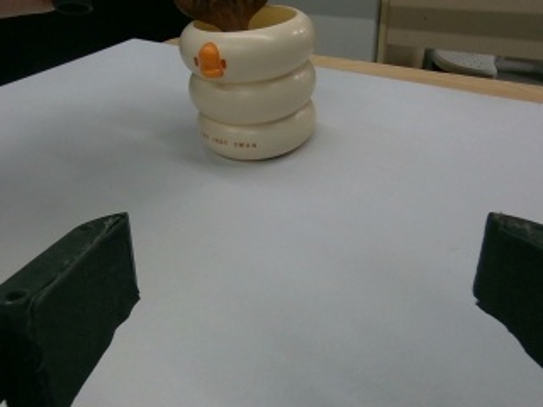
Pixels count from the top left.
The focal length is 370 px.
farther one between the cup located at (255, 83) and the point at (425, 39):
The point at (425, 39).
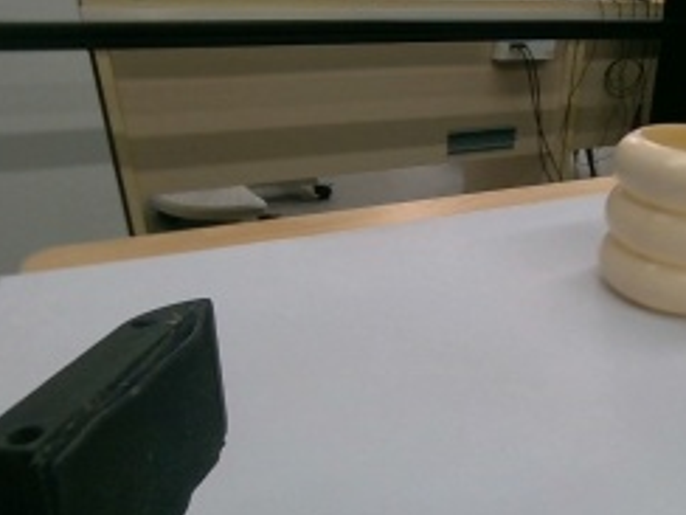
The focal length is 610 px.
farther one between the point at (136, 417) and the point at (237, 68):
The point at (237, 68).
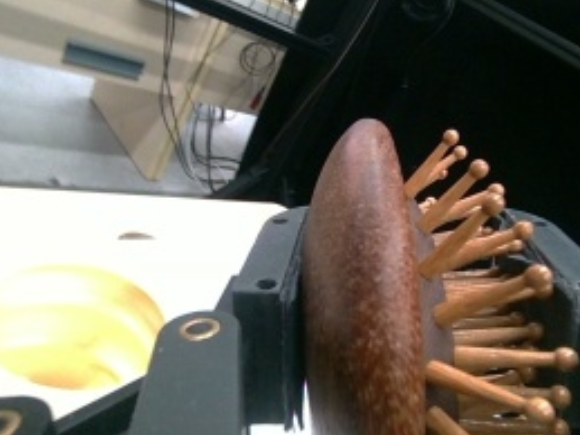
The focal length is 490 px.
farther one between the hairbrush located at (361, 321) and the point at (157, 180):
The point at (157, 180).
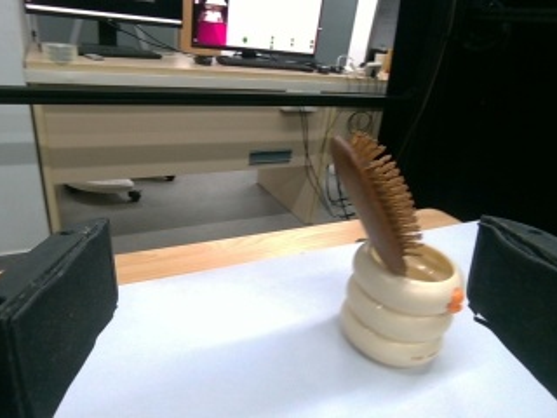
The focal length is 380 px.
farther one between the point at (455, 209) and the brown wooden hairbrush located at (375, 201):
The point at (455, 209).
